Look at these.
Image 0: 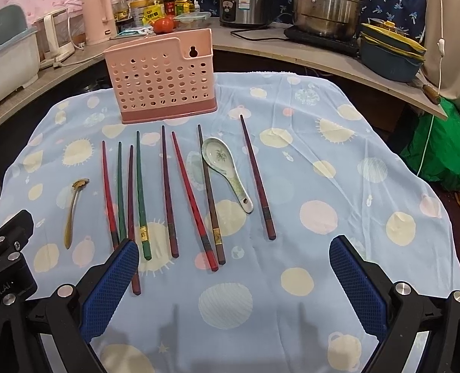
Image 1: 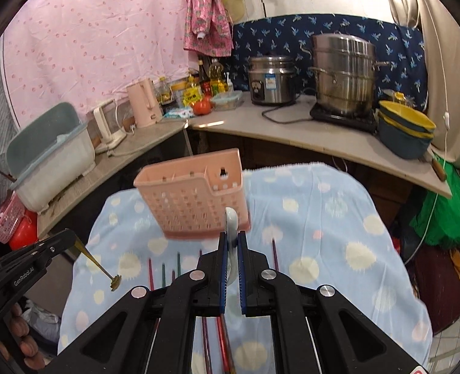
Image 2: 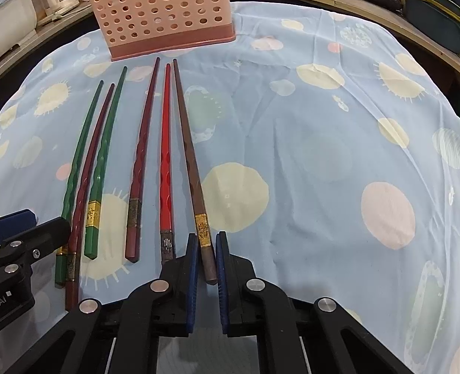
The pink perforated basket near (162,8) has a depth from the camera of 21.2 centimeters.
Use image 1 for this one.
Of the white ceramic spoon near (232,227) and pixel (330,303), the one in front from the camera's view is pixel (330,303).
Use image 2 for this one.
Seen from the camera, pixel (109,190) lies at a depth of 14.9 centimeters.
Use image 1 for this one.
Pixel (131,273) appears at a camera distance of 31.6 centimeters.
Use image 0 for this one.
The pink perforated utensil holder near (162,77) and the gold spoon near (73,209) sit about 24.7 centimeters from each other.
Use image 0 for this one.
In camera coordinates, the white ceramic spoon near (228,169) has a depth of 31.3 centimeters.
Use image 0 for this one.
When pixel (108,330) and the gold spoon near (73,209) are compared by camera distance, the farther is the gold spoon near (73,209).
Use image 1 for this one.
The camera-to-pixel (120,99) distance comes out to 80.8 centimeters.
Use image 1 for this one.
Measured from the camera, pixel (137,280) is 30.2 centimeters away.
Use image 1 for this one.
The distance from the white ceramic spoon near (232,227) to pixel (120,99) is 103.6 centimeters.
